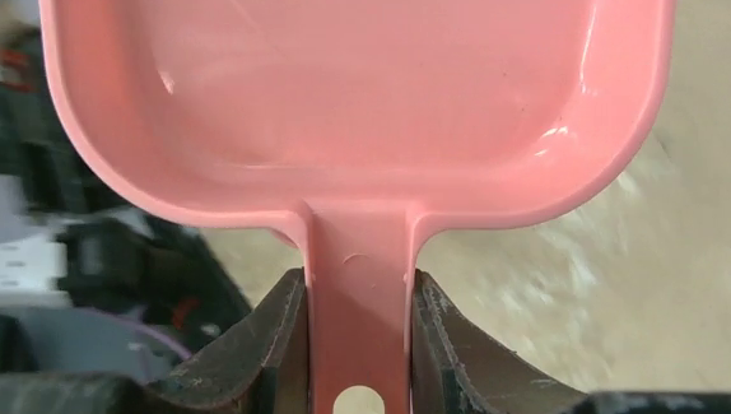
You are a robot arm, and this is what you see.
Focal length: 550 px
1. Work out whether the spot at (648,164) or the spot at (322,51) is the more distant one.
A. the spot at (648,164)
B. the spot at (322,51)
A. the spot at (648,164)
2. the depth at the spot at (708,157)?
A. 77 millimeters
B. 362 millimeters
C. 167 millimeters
B. 362 millimeters
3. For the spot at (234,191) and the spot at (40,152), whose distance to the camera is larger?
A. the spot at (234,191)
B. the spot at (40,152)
B. the spot at (40,152)
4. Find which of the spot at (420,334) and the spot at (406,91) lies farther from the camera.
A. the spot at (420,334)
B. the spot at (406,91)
B. the spot at (406,91)
